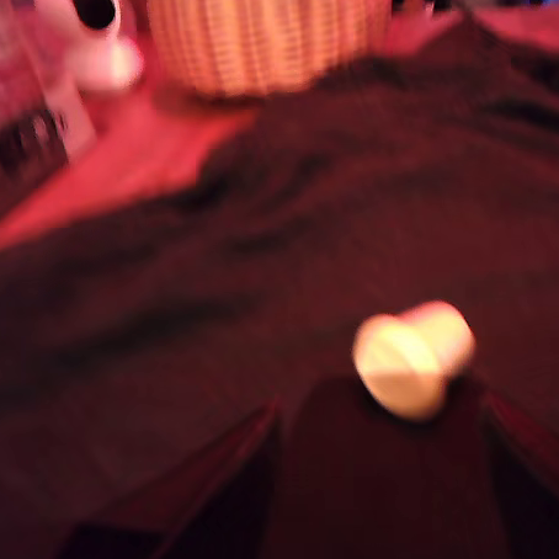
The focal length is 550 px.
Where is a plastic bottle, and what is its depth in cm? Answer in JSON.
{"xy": [15, 102], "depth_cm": 37.9}
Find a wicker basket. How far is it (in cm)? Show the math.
Pixel: (269, 42)
Opposite edges: (155, 43), (381, 43)
Apparent size = 381 − 155 = 226 px
Actual size ≈ 20.1 cm
Depth = focal length × actual size ÷ apparent size = 550 × 20.1 ÷ 226 = 48.9 cm
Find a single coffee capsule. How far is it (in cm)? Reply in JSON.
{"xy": [411, 356], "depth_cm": 20.2}
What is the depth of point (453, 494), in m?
0.188
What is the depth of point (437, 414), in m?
0.215
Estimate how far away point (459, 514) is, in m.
0.183
